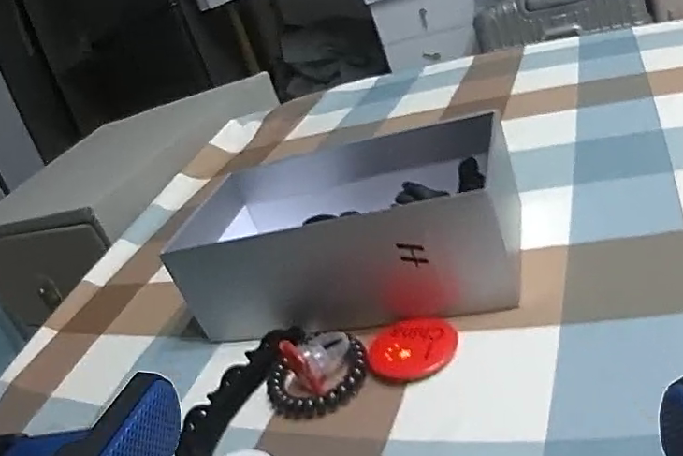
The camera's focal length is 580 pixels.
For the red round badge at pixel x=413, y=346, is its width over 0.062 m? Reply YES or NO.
NO
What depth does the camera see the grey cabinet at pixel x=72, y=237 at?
0.530 m
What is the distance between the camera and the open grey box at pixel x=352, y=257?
0.266 m
